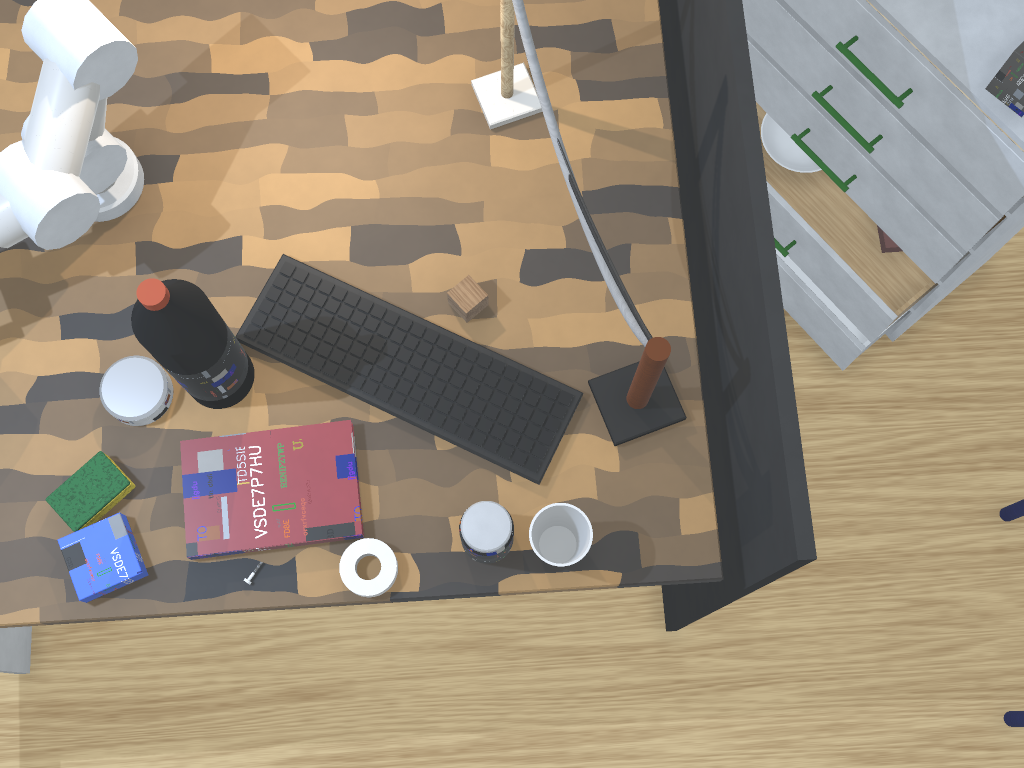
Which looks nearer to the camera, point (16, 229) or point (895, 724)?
point (16, 229)

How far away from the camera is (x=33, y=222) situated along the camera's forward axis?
1328mm

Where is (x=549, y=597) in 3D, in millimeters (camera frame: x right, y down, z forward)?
(71, 402, 2238)

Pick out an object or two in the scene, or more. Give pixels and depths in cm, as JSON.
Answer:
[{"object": "box", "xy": [102, 557], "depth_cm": 143.3}, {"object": "can", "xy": [136, 390], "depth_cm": 148.3}]

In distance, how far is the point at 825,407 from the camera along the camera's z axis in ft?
7.685

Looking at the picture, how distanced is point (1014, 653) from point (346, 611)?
4.097 feet

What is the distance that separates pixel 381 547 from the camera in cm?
144.8

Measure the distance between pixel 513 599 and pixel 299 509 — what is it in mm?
860

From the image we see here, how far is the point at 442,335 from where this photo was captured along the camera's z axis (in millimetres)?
1524

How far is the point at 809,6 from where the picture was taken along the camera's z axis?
185.6 cm

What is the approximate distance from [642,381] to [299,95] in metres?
0.643

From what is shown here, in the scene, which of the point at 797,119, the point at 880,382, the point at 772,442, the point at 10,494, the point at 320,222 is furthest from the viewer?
the point at 880,382

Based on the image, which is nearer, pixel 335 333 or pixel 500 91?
pixel 335 333

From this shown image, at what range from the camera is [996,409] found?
92.27 inches

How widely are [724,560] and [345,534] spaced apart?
0.523 metres

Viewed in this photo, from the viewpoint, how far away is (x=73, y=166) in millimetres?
1359

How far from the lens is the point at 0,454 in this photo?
1495mm

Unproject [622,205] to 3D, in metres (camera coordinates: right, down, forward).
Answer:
(0.148, -0.239, 1.593)
